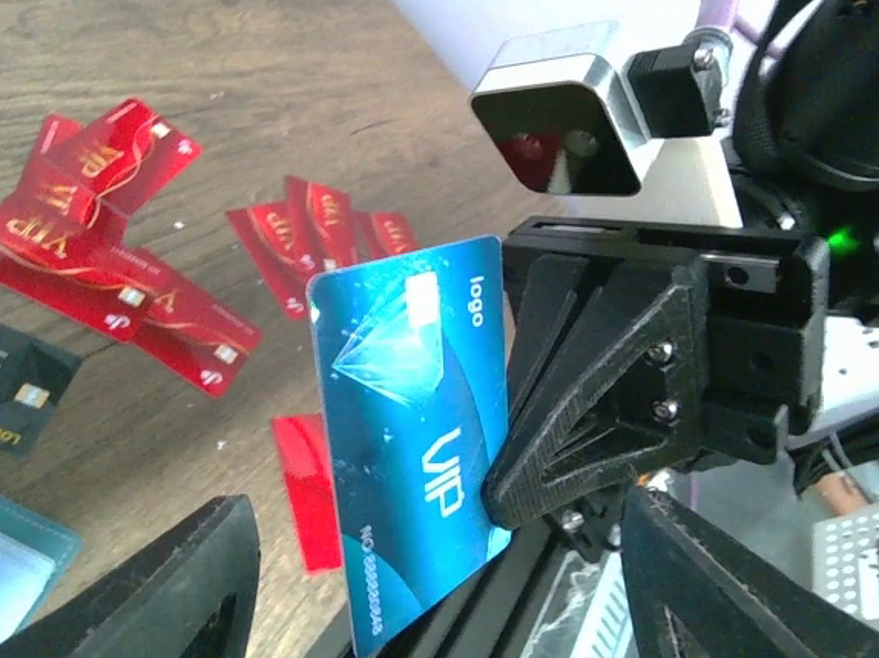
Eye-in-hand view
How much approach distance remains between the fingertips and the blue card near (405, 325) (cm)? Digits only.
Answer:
4.1
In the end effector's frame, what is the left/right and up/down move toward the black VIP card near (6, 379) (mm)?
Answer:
192 to the left, 68 down
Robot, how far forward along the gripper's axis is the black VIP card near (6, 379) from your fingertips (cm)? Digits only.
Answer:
15.4
